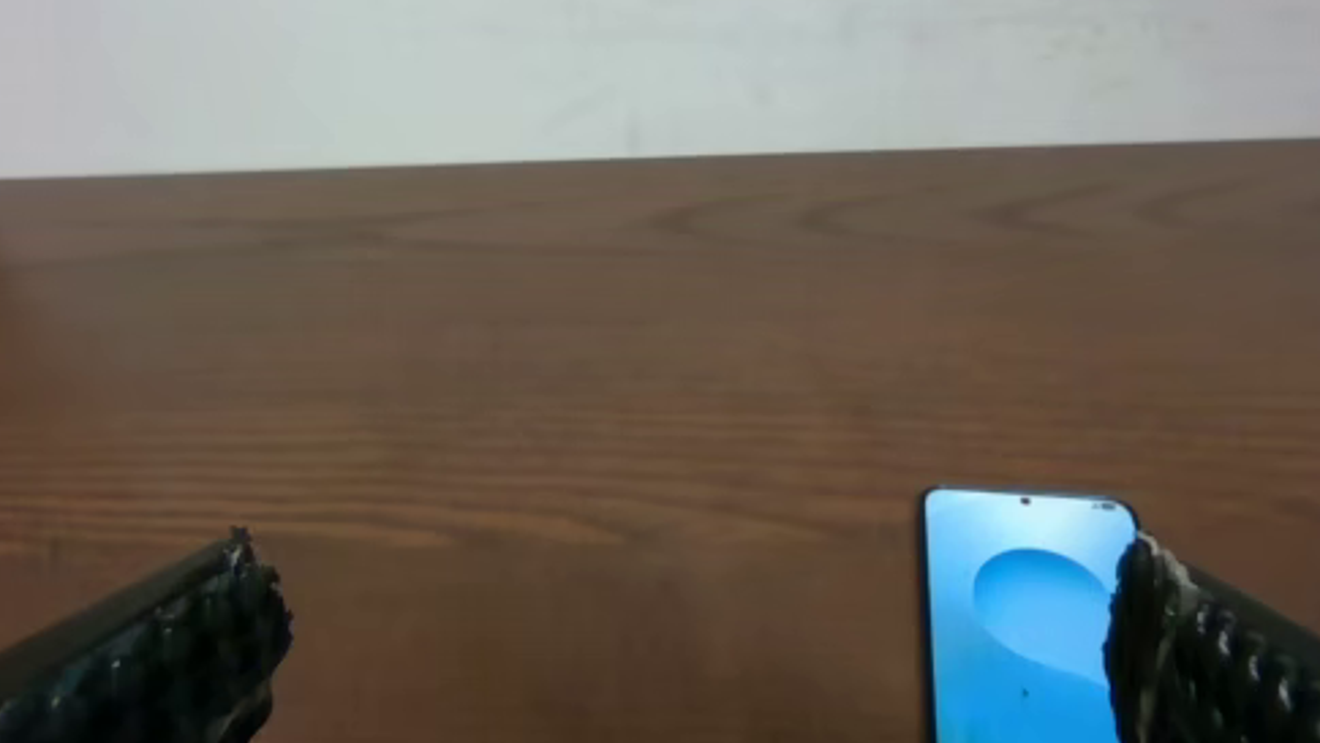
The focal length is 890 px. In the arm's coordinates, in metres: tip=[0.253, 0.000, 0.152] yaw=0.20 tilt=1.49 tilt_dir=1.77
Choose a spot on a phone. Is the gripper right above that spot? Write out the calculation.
Phone: pixel (1027, 548)
Where the gripper would land: below the image
Gap right in the image ~ 0.105 m
Gap up in the image ~ 0.150 m
Image right, in the arm's axes = (cos(yaw), sin(yaw)) = (cos(0.20), sin(0.20)) = (0.980, 0.199)
Image up, in the arm's axes = (-sin(yaw), cos(yaw)) = (-0.199, 0.980)
Move = gap right * image right + gap up * image up = 0.105 * (0.980, 0.199) + 0.150 * (-0.199, 0.980) = (0.073, 0.168) m
Goal = tip + move = (0.253, 0.000) + (0.073, 0.168) = (0.326, 0.168) m
Distance to move = sqrt(0.073**2 + 0.168**2) = 0.183 m
Lined up (within 0.02 m)? 0.183 >= 0.02, so no
